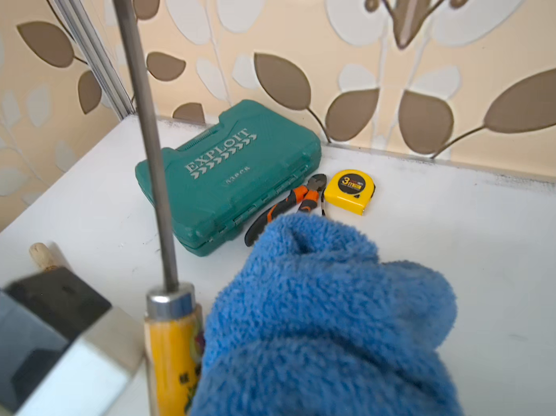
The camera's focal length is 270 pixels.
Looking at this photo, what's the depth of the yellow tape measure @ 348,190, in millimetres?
From where the picture was taken, the yellow tape measure @ 348,190 is about 362 mm away.

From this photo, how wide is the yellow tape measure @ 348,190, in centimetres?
The width across the yellow tape measure @ 348,190 works out to 5.8 cm.

